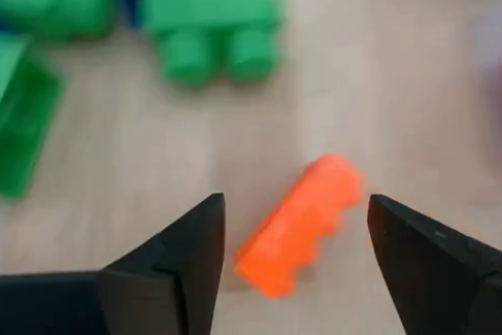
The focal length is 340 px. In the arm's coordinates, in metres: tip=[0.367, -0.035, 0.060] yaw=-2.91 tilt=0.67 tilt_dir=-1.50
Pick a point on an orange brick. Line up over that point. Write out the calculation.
Orange brick: at (297, 226)
Going straight down, the gripper lands at: (292, 214)
Gap right in the picture ≈ 0.002 m
Gap up in the picture ≈ -0.005 m
Picture right, in the arm's axes = (cos(yaw), sin(yaw)) = (cos(-2.91), sin(-2.91)) = (-0.973, -0.230)
Picture up, in the arm's axes = (-sin(yaw), cos(yaw)) = (0.230, -0.973)
Move = gap right * picture right + gap up * picture up = 0.002 * (-0.973, -0.230) + (-0.005) * (0.230, -0.973) = (-0.003, 0.004) m
Target = tip + move = (0.367, -0.035) + (-0.003, 0.004) = (0.364, -0.031) m
Distance to move = sqrt((-0.003)^2 + 0.004^2) = 0.005 m
Already lined up (within 0.02 m)? 0.005 < 0.02, so yes
